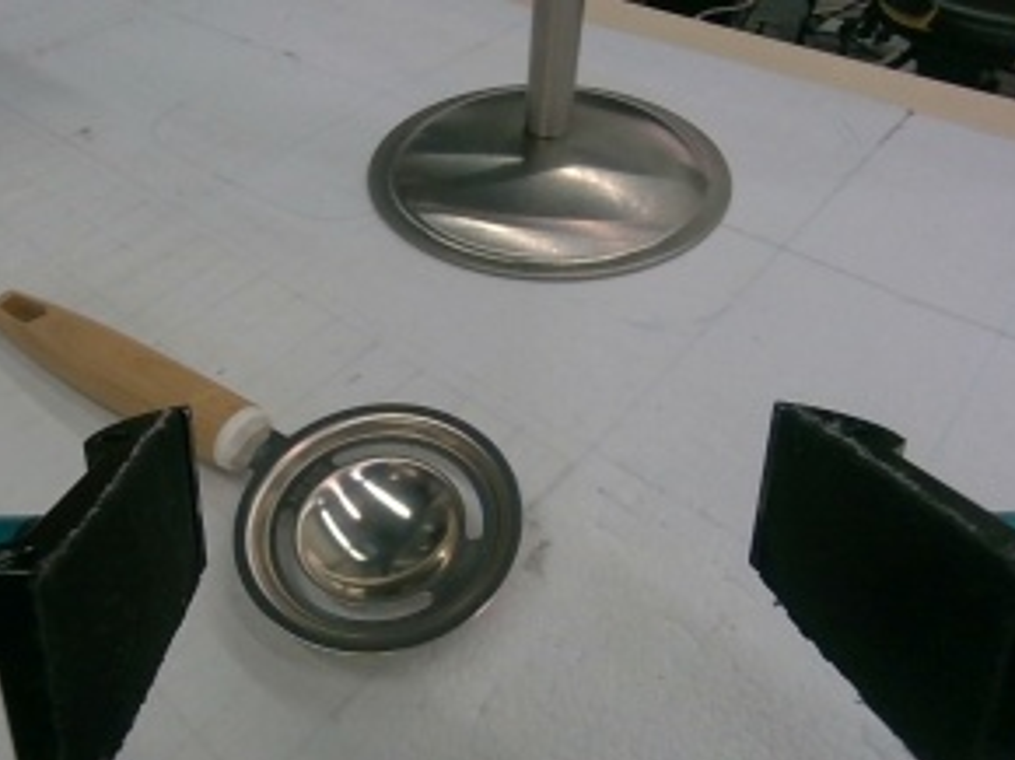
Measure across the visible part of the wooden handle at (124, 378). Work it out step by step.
Actual span ≈ 2.2 cm
Edges: (108, 408), (143, 344)
Apparent span = √((143 - 108)² + (408 - 344)²) = 73 px
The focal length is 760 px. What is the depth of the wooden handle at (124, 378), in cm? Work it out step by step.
Depth = focal length × actual span / apparent span = 760 × 2.2 / 73 = 22.9 cm
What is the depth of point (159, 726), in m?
0.173
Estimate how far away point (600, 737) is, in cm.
16.5
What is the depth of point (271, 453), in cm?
20.9
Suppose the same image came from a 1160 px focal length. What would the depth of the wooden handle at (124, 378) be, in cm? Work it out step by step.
Depth = focal length × actual span / apparent span = 1160 × 2.2 / 73 = 35.0 cm
